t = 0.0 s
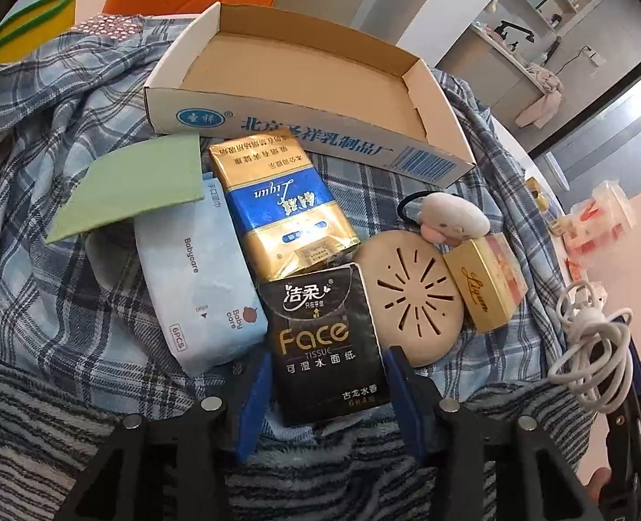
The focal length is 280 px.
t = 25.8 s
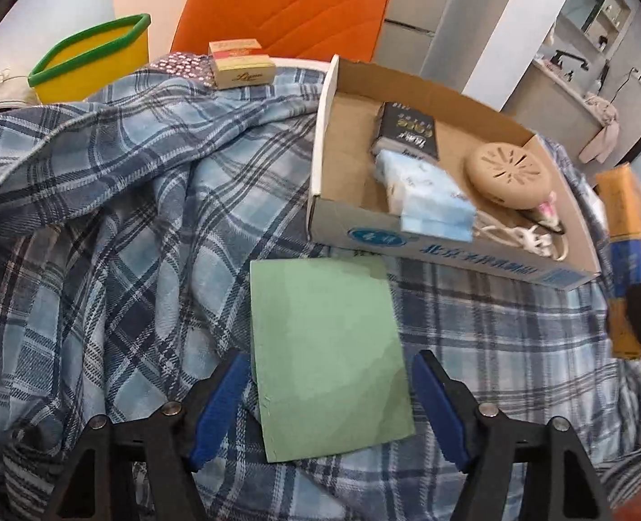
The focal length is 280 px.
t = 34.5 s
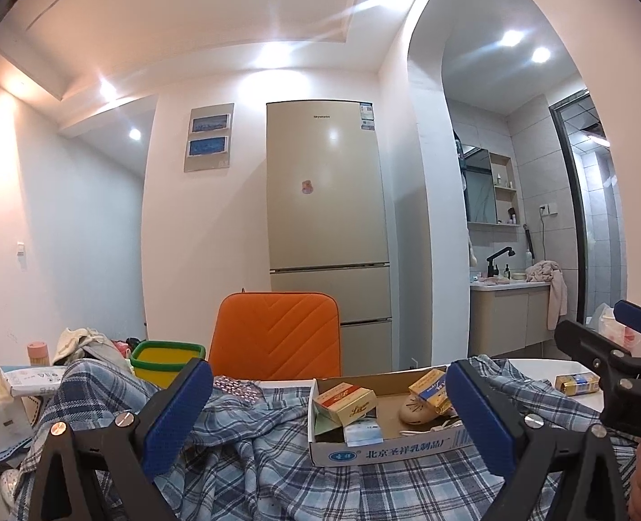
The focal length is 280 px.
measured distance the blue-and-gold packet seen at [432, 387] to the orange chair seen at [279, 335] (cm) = 39.6
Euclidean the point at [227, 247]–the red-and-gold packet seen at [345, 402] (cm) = 146.2
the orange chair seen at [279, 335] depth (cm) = 63.4
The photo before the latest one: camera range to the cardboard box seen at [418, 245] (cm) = 14.2
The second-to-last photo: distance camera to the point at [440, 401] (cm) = 7.4
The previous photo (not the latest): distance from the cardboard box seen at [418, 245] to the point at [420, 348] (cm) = 5.5
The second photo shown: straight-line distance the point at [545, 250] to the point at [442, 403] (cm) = 19.1
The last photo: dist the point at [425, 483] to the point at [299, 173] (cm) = 116.1
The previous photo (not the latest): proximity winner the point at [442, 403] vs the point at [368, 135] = point at [442, 403]
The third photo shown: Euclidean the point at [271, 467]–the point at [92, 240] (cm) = 314.7
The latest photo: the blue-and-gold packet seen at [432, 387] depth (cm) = 32.8
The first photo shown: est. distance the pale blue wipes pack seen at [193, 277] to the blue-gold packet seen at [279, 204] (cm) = 5.9
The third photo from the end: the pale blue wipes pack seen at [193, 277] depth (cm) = 9.6
